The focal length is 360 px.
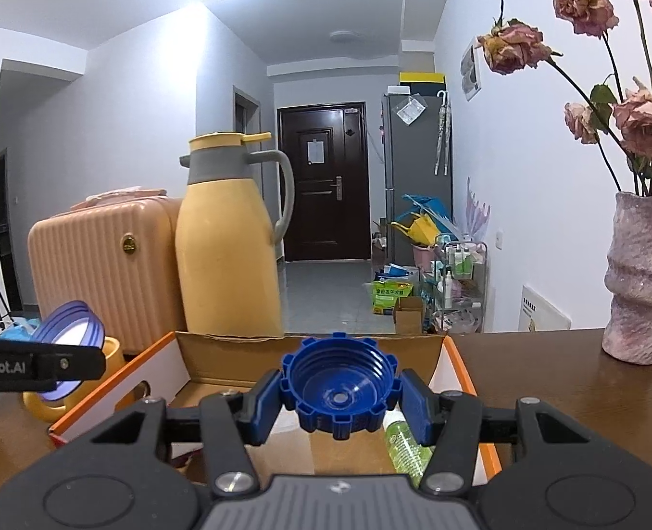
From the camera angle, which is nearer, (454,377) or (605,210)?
(454,377)

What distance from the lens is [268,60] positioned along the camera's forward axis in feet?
13.17

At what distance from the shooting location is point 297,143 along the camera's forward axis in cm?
461.0

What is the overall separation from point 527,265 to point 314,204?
3.60m

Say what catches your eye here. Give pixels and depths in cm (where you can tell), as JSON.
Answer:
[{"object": "blue ridged screw cap", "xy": [338, 391], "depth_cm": 14.1}, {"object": "brown table", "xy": [581, 403], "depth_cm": 30.9}, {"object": "purple lid", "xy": [69, 323], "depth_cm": 18.9}, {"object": "small green bottle", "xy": [406, 446]}]

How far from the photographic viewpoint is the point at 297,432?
21.0cm

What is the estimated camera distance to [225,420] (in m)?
0.08

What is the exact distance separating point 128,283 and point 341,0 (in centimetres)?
323.5

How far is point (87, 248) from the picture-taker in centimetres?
44.6

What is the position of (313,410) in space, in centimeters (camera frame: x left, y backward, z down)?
(0.5, -11.9, 5.1)

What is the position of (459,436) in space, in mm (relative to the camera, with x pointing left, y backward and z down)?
(-30, -69, 38)

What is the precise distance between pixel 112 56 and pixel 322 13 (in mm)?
2016

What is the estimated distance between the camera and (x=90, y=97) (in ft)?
8.46

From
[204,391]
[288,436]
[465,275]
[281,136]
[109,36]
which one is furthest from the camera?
[281,136]

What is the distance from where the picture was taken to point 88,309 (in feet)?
0.61

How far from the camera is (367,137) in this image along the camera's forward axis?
442.6 cm

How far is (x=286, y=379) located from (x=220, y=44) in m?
3.56

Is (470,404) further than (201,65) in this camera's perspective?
No
